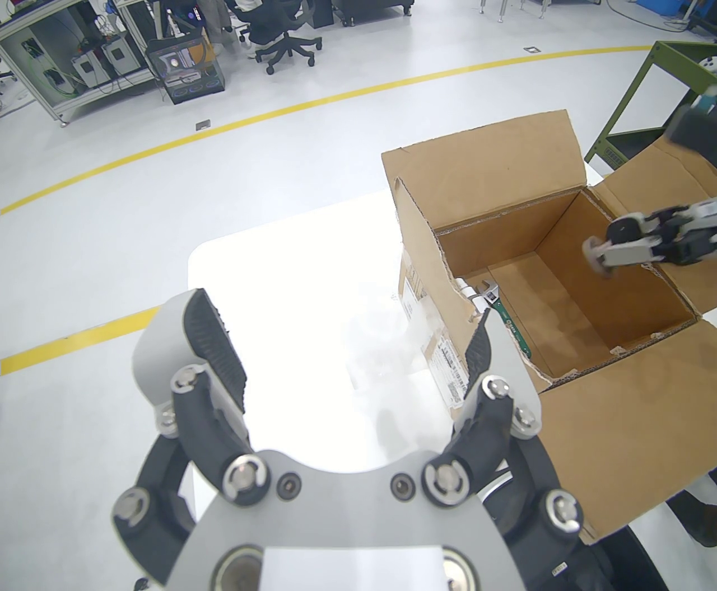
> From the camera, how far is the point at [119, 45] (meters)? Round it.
2.0m
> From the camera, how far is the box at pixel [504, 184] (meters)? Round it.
0.4m
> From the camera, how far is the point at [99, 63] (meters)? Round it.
2.0m
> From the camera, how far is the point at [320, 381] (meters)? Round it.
0.5m
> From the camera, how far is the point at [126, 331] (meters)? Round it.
1.2m
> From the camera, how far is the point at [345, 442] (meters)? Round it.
0.4m
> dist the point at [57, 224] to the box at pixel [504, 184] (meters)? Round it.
2.5m
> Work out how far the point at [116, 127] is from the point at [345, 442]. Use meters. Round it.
3.1m
